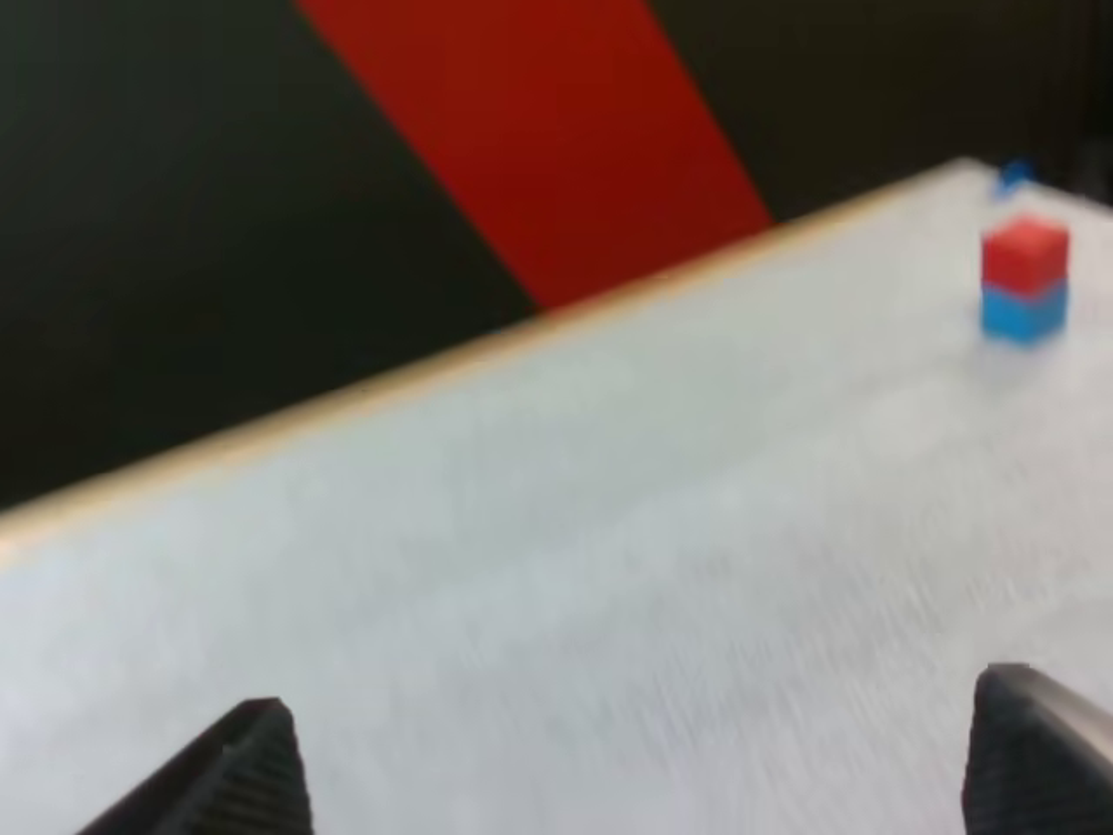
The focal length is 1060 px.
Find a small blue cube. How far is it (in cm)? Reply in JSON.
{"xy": [1014, 317], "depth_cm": 71.8}
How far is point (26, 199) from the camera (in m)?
0.94
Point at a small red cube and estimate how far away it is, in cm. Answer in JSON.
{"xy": [1026, 251], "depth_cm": 68.4}
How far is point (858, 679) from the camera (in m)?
0.51
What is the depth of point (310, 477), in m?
0.75
